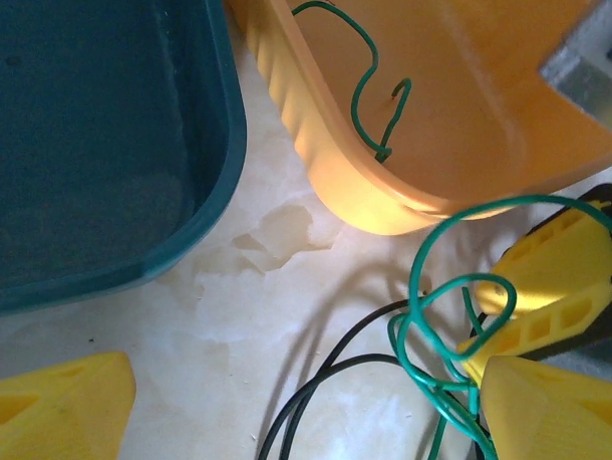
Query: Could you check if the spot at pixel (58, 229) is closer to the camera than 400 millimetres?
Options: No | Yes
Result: Yes
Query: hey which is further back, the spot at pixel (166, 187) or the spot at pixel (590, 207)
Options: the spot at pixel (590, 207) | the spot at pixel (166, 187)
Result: the spot at pixel (166, 187)
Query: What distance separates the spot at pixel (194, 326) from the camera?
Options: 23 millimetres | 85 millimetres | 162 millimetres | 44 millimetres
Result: 162 millimetres
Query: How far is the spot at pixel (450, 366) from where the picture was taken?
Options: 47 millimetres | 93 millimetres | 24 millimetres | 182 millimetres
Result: 182 millimetres
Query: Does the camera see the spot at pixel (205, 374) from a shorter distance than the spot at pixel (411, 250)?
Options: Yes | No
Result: Yes
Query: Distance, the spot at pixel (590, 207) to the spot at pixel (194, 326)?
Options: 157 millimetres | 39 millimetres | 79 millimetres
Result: 157 millimetres
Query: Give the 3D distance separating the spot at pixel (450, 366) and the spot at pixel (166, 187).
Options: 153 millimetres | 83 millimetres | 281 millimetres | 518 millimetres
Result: 153 millimetres
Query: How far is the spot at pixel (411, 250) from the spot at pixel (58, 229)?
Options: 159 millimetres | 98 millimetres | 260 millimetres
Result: 159 millimetres
